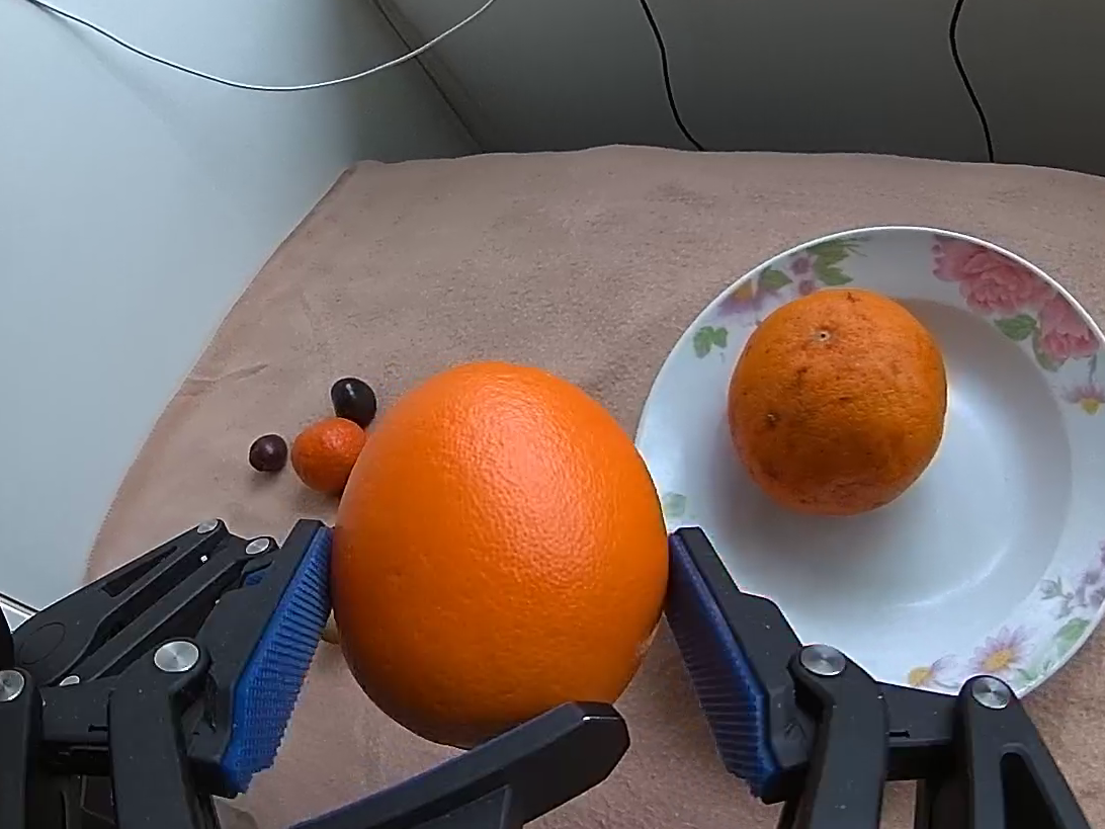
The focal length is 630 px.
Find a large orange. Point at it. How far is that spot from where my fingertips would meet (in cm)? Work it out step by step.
Where the fingertips would meet: pixel (497, 547), depth ~ 12.9 cm
Large orange: pixel (497, 542), depth ~ 9.2 cm
Ahead = object depth - fingertip depth = 9.2 - 12.9 = -3.7 cm
Right of the fingertips ~ 0.0 cm
Down from the fingertips ~ -1.1 cm
Total distance = sqrt(ahead**2 + right**2 + down**2) = sqrt((-3.7)**2 + 0.0**2 + (-1.1)**2) = 3.9 cm
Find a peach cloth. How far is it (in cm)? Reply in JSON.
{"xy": [576, 263], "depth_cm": 31.8}
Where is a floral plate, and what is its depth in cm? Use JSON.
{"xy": [992, 569], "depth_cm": 14.0}
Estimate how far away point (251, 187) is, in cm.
47.6
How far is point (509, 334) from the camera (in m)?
0.32
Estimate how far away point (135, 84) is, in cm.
37.8
